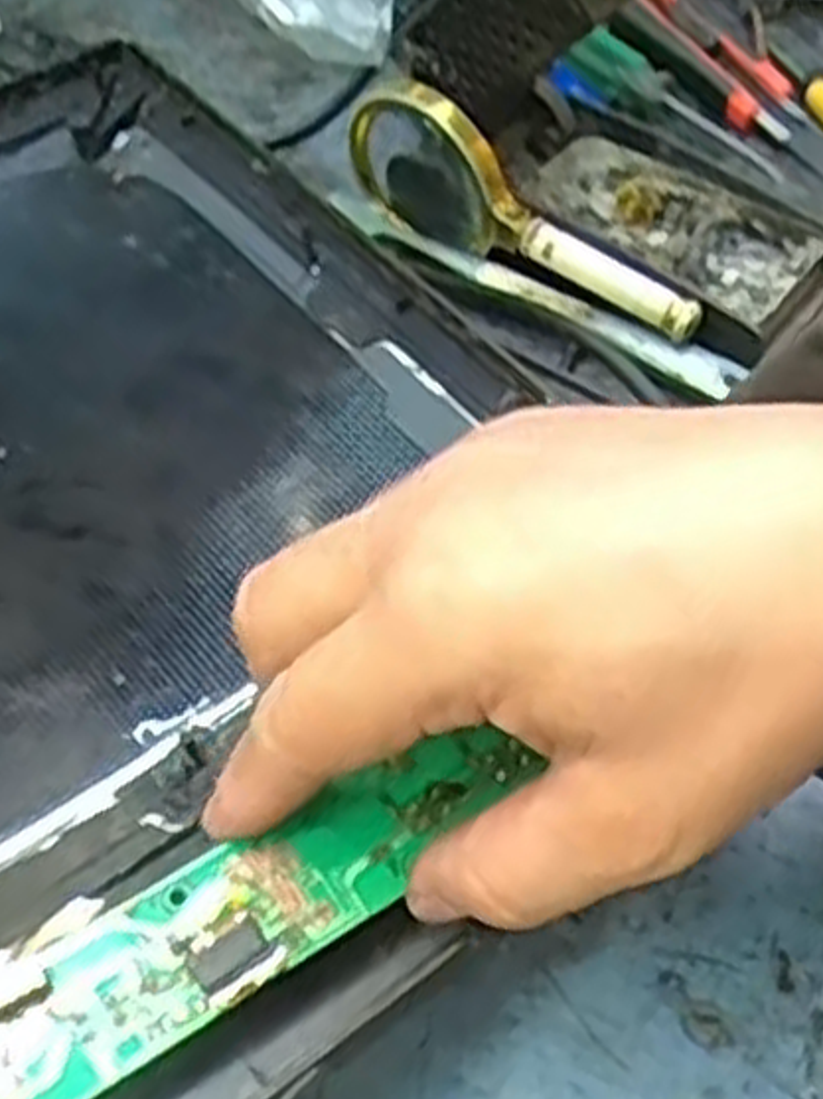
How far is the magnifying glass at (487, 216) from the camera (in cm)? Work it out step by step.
Endpoints: (370, 90), (677, 343)
True span ≈ 14.0 cm
Span in pixels = √((677 - 370)² + (343 - 90)²) = 398 px
Focal length ≈ 1360 px
Depth = focal length × true span / span in pixels = 1360 × 14.0 / 398 = 47.8 cm
